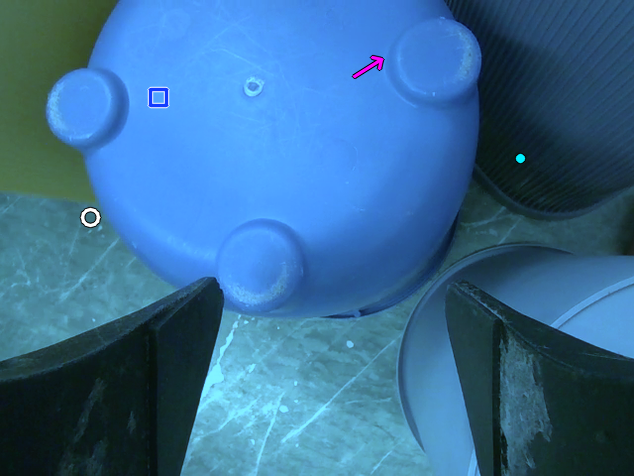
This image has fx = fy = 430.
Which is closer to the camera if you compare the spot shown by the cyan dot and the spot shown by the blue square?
spot shown by the blue square
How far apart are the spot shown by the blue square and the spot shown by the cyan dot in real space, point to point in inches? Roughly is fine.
11
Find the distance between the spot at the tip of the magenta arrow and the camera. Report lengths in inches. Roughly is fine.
7
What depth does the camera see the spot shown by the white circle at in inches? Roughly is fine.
20
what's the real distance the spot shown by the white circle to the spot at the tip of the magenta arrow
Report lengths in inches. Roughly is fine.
17
